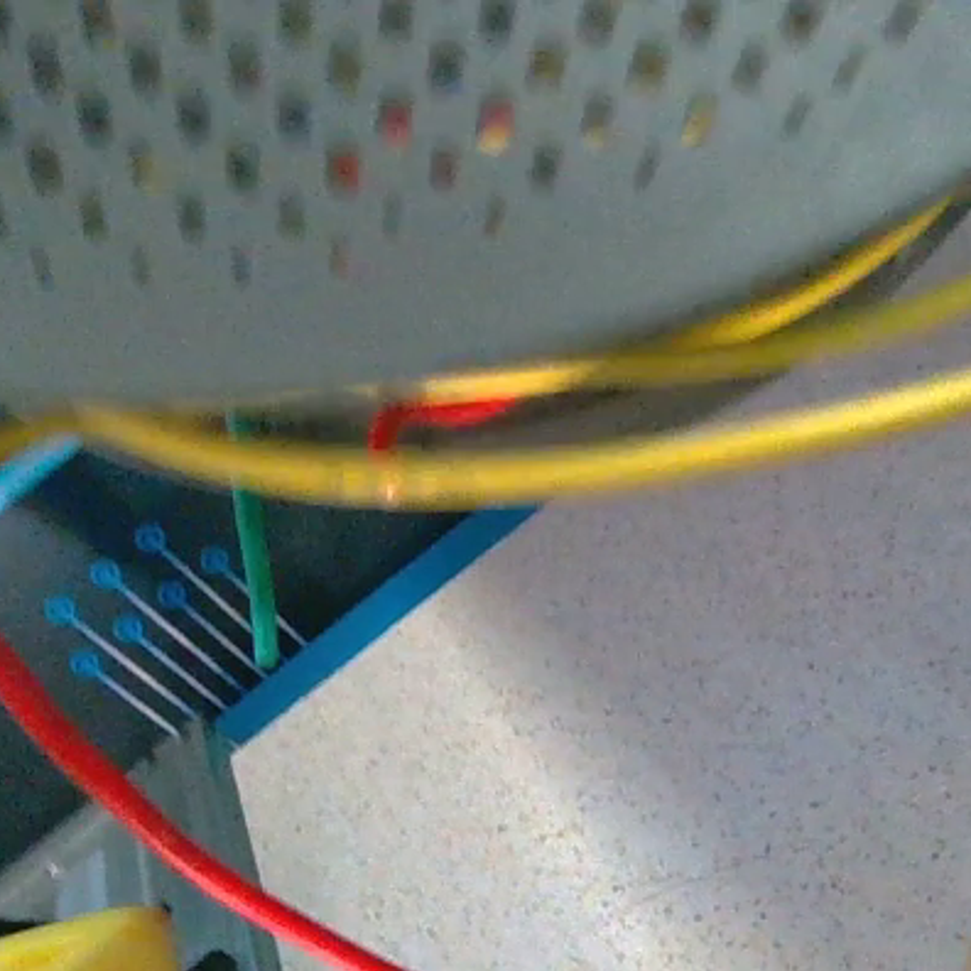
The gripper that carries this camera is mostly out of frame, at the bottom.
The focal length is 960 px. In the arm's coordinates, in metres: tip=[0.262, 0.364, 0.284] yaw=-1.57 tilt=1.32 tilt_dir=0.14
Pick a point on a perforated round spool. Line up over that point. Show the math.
Perforated round spool: pixel (202, 202)
Where the gripper would land: below the picture
Gap right in the picture ≈ 0.013 m
Gap up in the picture ≈ 0.009 m
Picture right, in the arm's axes = (cos(yaw), sin(yaw)) = (cos(-1.57), sin(-1.57)) = (0.001, -1.000)
Picture up, in the arm's axes = (-sin(yaw), cos(yaw)) = (1.000, 0.001)
Move = gap right × picture right + gap up × picture up = 0.013 × (0.001, -1.000) + 0.009 × (1.000, 0.001) = (0.009, -0.013) m
New position = tip + move = (0.262, 0.364) + (0.009, -0.013) = (0.271, 0.351) m
Length of the move = √(0.009² + (-0.013)²) = 0.016 m
Lined up before moving (within 0.02 m)? 0.016 < 0.02, so yes
